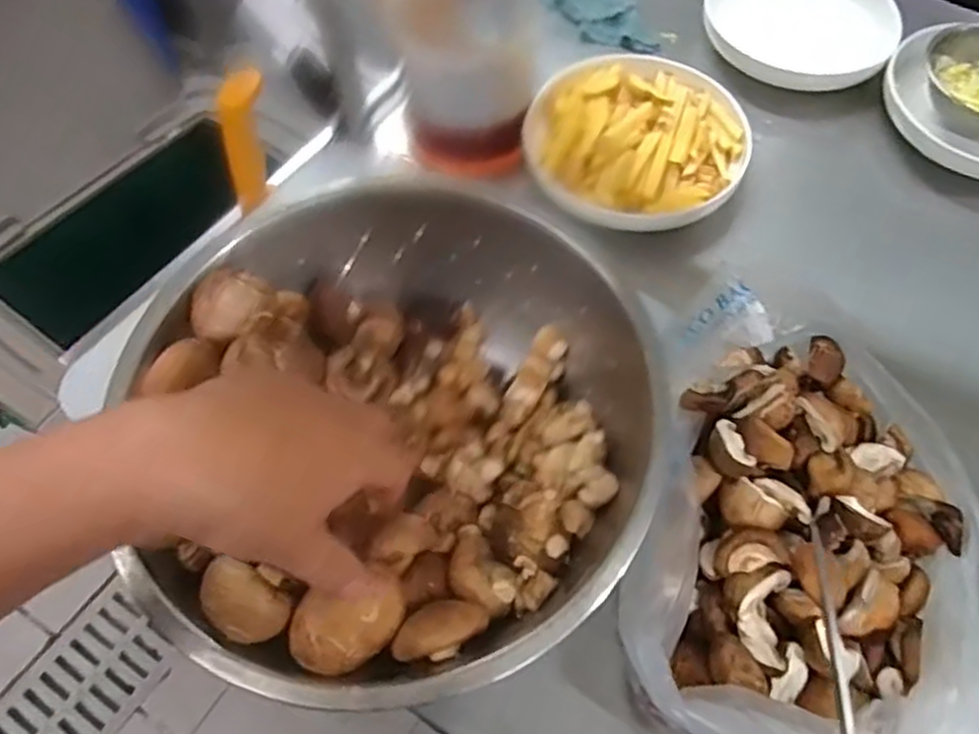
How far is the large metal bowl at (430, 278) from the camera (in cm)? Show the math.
Edges: (104, 406), (669, 406)
Actual size ≈ 36.5 cm
Size in the image = 669 − 104 = 565 px
Focal length ≈ 730 px
Distance = focal length × actual size ÷ size in the image = 730 × 36.5 ÷ 565 = 47.2 cm
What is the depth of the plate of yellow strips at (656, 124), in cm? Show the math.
Edges: (522, 145), (753, 145)
Actual size ≈ 23.7 cm
Size in the image = 753 − 522 = 231 px
Distance = focal length × actual size ÷ size in the image = 730 × 23.7 ÷ 231 = 74.9 cm
